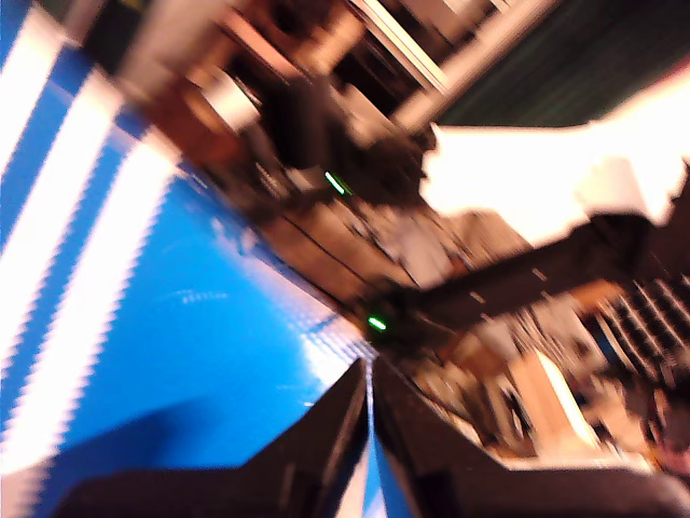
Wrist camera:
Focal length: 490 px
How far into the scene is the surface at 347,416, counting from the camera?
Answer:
9.8 cm
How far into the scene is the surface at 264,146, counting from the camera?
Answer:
39.2 cm
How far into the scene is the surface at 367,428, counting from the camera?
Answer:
11.6 cm
